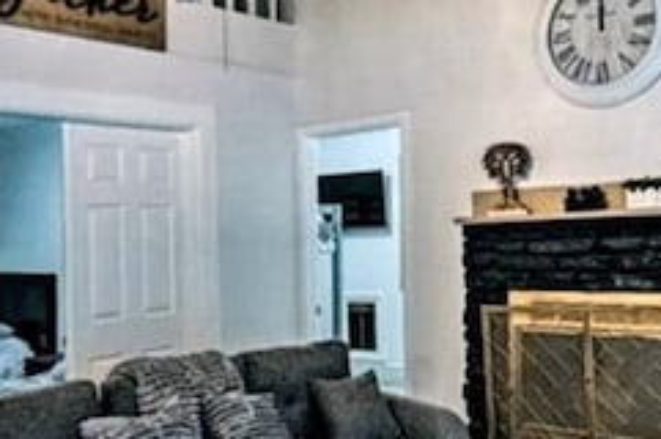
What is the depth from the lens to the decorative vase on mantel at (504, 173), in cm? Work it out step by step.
Opposite edges: (506, 141), (506, 212)
Physical span parallel to the image plane ≈ 36.3 cm
Span in the image = 212 - 141 = 71 px
Focal length ≈ 830 px
Depth = focal length × physical span / span in the image = 830 × 36.3 / 71 = 424.4 cm
